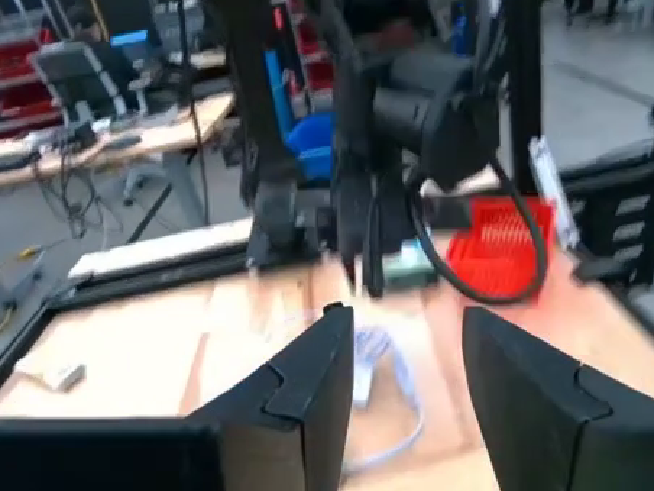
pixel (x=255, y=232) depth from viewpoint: 0.756 meters
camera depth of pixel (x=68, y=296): 0.740 meters
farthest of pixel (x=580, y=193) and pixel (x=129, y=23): Pixel (x=129, y=23)
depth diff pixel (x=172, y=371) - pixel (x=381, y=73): 0.257 meters
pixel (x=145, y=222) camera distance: 3.203 meters
